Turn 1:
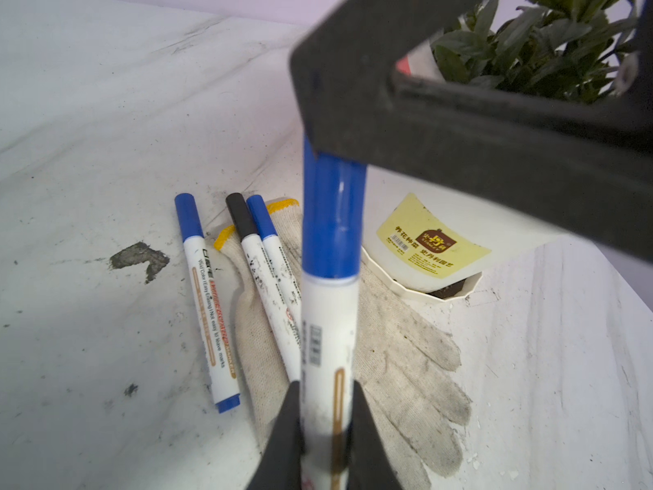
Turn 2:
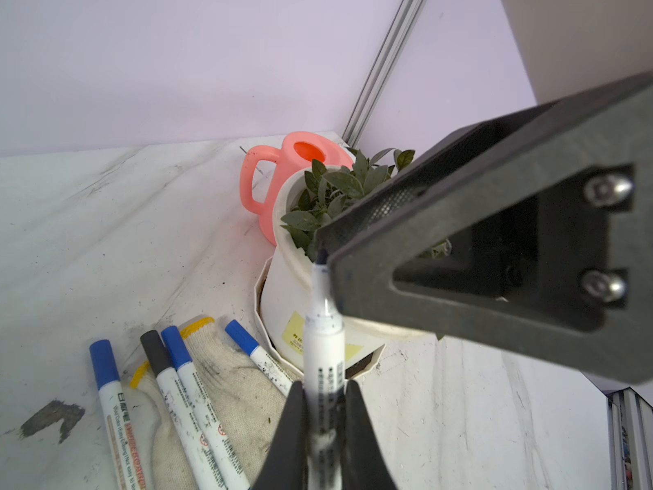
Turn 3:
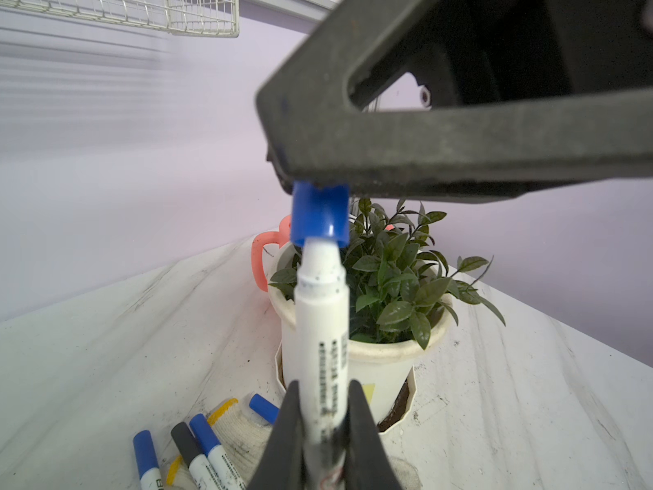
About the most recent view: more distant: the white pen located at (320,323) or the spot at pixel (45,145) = the spot at pixel (45,145)
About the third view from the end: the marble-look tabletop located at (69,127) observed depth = 20 cm
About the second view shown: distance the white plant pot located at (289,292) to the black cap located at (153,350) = 12 cm
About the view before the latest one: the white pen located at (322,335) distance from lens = 8 cm
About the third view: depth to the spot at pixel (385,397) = 25 cm
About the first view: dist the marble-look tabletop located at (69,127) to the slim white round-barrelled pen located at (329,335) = 26 cm
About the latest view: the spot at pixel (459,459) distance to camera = 27 cm
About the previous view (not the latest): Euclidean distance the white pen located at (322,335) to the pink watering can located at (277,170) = 27 cm
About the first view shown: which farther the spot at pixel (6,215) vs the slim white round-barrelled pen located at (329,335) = the spot at pixel (6,215)
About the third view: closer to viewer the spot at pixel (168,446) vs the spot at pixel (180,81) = the spot at pixel (168,446)
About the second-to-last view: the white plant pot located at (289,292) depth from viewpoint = 22 cm
